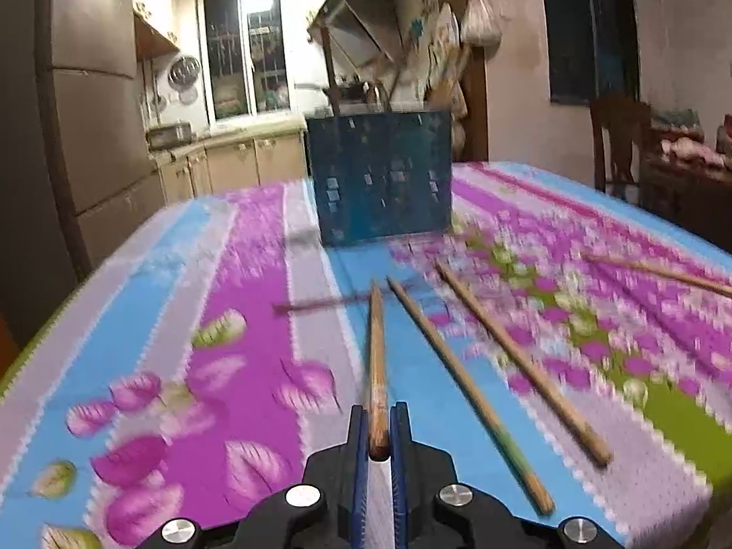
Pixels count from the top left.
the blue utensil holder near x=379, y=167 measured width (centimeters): 14.5
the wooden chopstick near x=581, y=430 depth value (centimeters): 17.4
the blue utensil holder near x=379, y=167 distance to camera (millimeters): 389
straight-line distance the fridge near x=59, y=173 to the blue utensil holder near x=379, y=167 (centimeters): 75.4
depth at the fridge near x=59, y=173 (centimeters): 65.0
